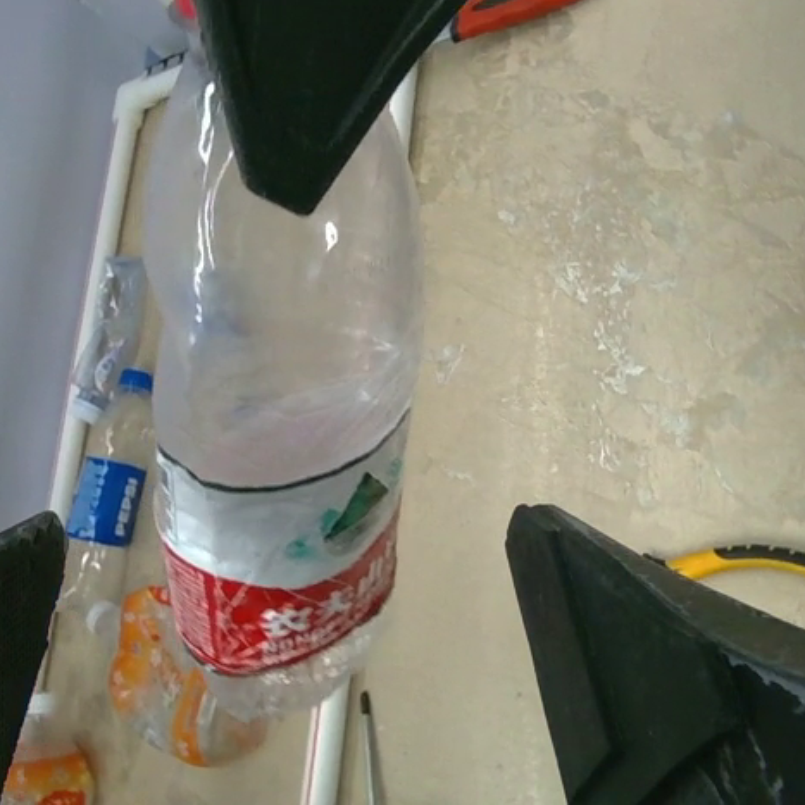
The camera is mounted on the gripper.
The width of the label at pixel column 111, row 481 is 0.06m.
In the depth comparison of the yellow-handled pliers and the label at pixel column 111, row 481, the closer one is the yellow-handled pliers.
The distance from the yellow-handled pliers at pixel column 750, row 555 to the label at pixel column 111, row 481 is 0.52m.
